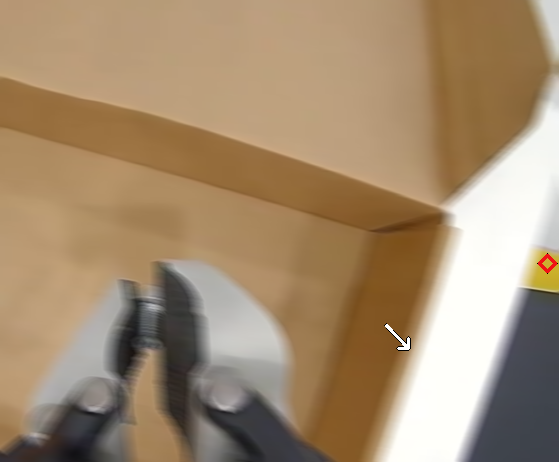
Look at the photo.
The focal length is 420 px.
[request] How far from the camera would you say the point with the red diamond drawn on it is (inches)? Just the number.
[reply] 42.0
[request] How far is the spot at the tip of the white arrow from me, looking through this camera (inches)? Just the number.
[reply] 8.0
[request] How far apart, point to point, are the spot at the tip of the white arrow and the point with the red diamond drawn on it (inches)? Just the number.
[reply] 40.1
